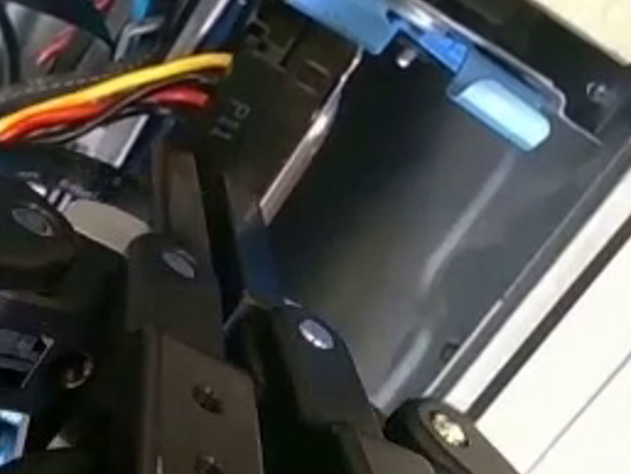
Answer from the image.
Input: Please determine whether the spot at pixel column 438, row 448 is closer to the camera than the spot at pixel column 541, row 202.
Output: Yes
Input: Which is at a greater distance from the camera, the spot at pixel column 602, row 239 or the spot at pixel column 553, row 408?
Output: spot at pixel column 553, row 408
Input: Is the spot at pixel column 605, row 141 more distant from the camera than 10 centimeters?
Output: Yes
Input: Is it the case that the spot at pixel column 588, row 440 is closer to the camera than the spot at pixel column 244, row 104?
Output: No
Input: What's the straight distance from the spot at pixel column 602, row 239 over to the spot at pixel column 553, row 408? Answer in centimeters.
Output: 23.7
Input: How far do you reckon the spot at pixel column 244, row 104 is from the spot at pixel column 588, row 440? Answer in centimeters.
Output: 28.1
